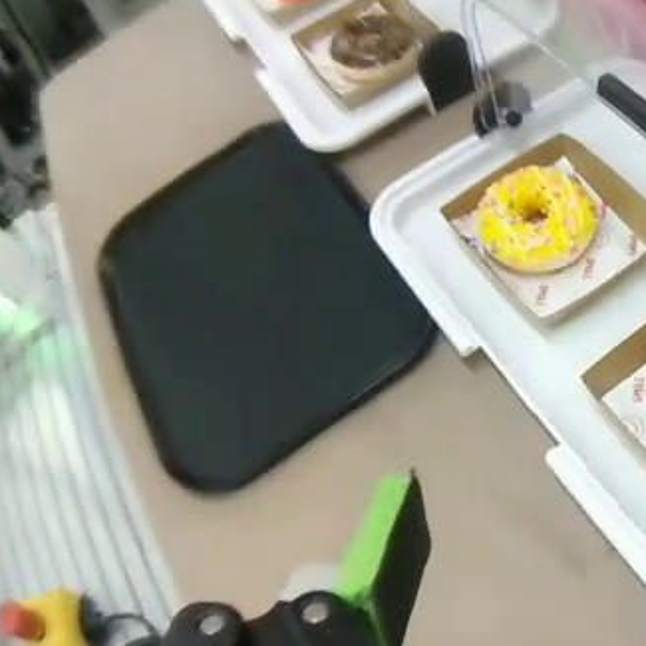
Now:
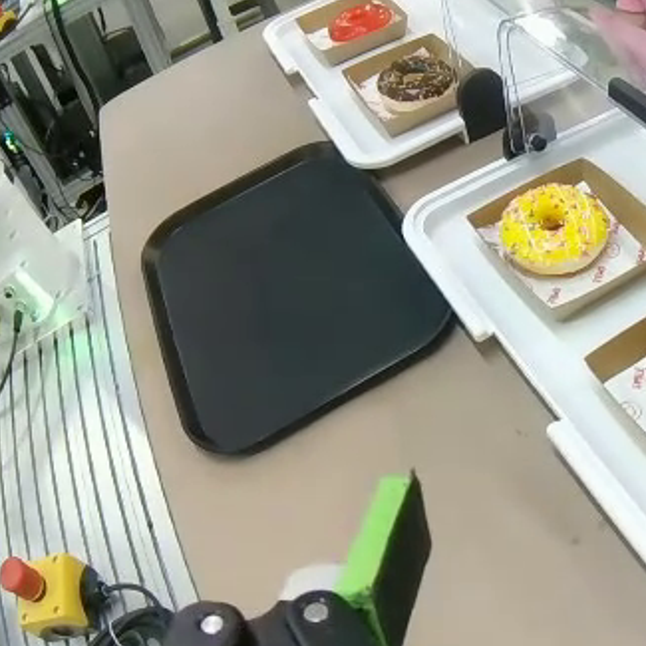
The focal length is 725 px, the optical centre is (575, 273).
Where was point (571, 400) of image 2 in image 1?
[568, 418]
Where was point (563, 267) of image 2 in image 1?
[549, 264]
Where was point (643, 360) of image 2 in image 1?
[642, 369]
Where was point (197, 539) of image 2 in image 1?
[192, 580]
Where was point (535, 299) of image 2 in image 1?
[521, 304]
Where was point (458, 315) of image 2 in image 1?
[439, 325]
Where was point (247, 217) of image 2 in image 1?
[204, 208]
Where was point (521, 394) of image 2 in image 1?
[515, 415]
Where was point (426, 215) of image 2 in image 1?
[395, 207]
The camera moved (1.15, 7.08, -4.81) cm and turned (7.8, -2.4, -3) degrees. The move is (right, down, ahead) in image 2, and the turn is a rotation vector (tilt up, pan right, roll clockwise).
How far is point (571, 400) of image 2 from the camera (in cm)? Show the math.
Same point in image 1: (568, 418)
Lens distortion: small
With the camera's turn undone = (568, 418) rotated by (-7.8, 2.4, 3) degrees = (588, 524)
Disparity in y = 524 - 400 = 124 px
Pixels from centre = 524 - 273 = 251 px
Depth = (focal length * move down - pixels from centre * move ahead) / disparity = (725 * 7.08 - 251 * (-4.81)) / 124 = (5133 - (-1207.31)) / 124 = 6340.31 / 124 = 51.1 cm
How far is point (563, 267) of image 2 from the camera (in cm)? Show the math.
Same point in image 1: (549, 264)
Lens distortion: small
With the camera's turn undone = (549, 264) rotated by (-7.8, 2.4, 3) degrees = (577, 363)
Disparity in y = 363 - 267 = 96 px
Pixels from centre = 363 - 273 = 90 px
Depth = (focal length * move down - pixels from centre * move ahead) / disparity = (725 * 7.08 - 90 * (-4.81)) / 96 = (5133 - (-432.9)) / 96 = 5565.9 / 96 = 58.0 cm
